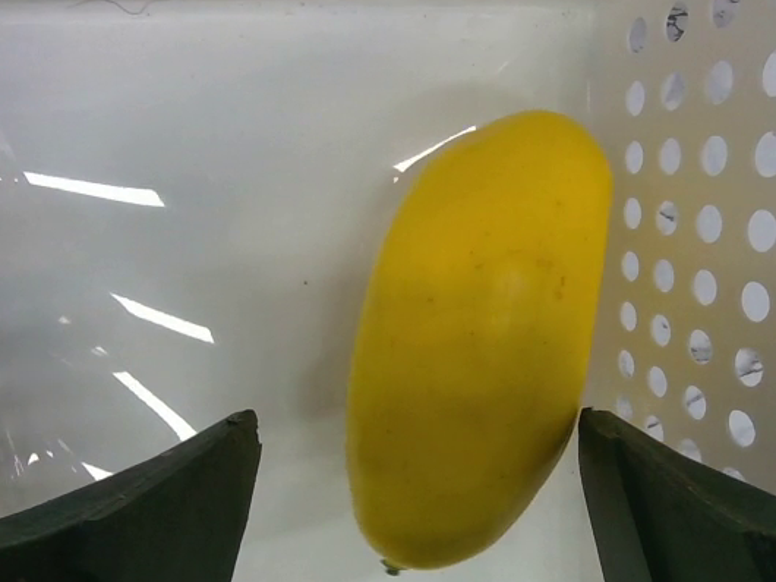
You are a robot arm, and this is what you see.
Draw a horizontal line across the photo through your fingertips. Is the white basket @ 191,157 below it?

no

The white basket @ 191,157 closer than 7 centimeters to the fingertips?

no

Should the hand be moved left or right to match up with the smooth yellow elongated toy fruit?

right

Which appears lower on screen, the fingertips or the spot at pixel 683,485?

the spot at pixel 683,485

